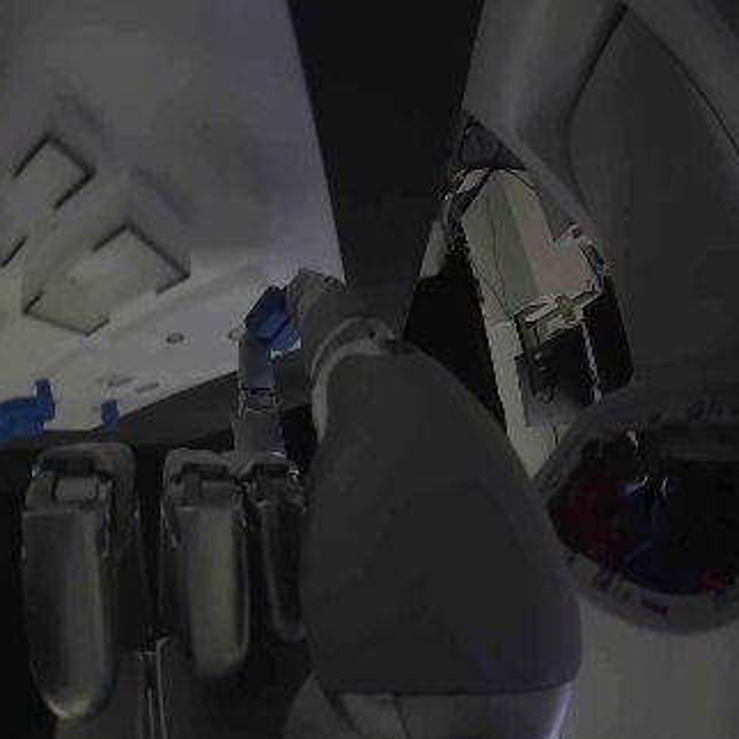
[request] Compute the depth of the point at column 473, row 265 in camera coordinates. [cm] No need to be exact.
[reply] 188cm
[request] Judging from the image, how far is the point at column 193, row 416 from the point at column 209, row 196? [cm] No need to be exact.
[reply] 45cm
[request] What's nearer the camera in this picture, the point at column 209, row 196 or the point at column 193, row 416?
[reply] the point at column 209, row 196
[request] i need the depth for the point at column 95, row 276
[cm] No need to be exact.
[reply] 9cm
[request] The point at column 281, row 143 is it farther from camera than the point at column 173, row 345?
[reply] no
[request] In this picture, how far from the camera is the point at column 95, row 205? [cm] No need to be exact.
[reply] 7cm
